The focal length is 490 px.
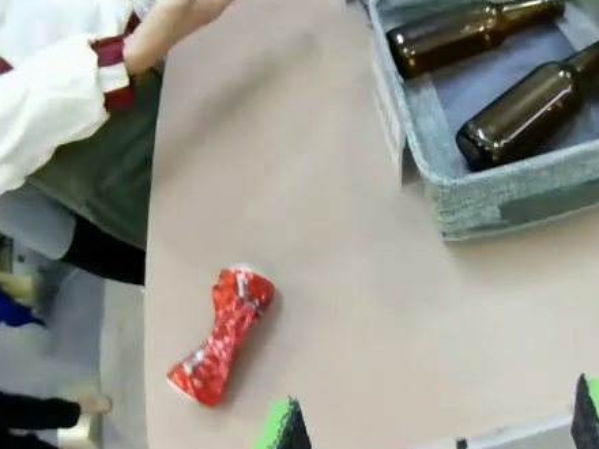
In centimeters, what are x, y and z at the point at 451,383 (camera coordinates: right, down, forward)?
(11.3, 11.8, 34.4)

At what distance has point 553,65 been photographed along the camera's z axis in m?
0.374

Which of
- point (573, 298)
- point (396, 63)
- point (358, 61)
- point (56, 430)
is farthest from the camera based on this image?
point (56, 430)

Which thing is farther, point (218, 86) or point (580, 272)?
point (218, 86)

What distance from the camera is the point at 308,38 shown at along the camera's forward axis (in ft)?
2.060

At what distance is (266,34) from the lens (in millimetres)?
677

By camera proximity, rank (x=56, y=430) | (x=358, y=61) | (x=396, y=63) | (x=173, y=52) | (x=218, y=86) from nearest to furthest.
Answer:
(x=396, y=63), (x=358, y=61), (x=218, y=86), (x=173, y=52), (x=56, y=430)

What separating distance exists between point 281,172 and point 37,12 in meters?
0.430

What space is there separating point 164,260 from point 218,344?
0.171 metres

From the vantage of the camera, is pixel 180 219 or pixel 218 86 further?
pixel 218 86

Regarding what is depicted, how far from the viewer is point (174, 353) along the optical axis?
18.85 inches

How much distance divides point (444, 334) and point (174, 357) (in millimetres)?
269

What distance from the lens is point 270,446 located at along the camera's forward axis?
0.111 m

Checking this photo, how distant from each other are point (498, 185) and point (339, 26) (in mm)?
375

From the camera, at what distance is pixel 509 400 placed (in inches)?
12.46

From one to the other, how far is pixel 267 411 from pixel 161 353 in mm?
145

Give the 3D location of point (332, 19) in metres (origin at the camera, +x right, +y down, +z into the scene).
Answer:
(0.040, -0.276, 0.626)

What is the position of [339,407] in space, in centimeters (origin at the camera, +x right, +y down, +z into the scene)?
(3.1, 14.6, 37.5)

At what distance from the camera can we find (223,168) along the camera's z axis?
572 mm

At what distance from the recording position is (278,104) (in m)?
0.585

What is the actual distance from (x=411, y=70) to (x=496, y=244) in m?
0.204

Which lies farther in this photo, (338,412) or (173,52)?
(173,52)

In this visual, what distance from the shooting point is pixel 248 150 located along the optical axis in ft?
1.860
